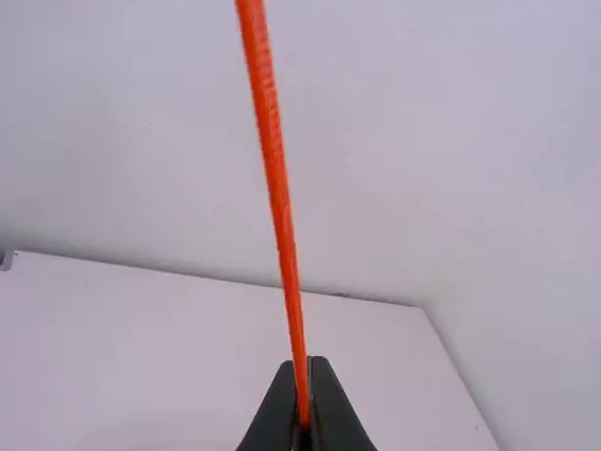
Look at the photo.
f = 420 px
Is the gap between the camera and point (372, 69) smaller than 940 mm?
Yes.

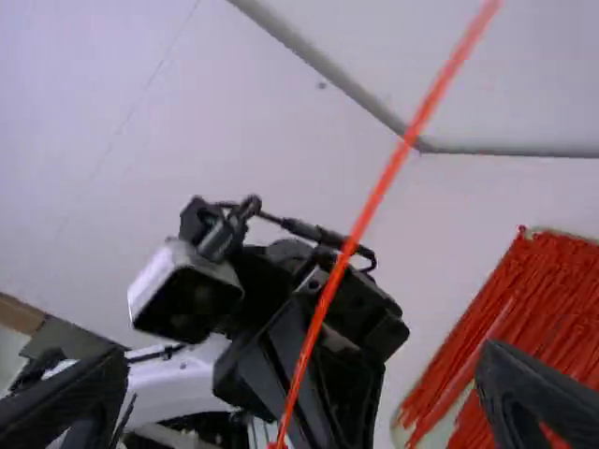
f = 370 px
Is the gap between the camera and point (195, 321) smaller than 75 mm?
No.

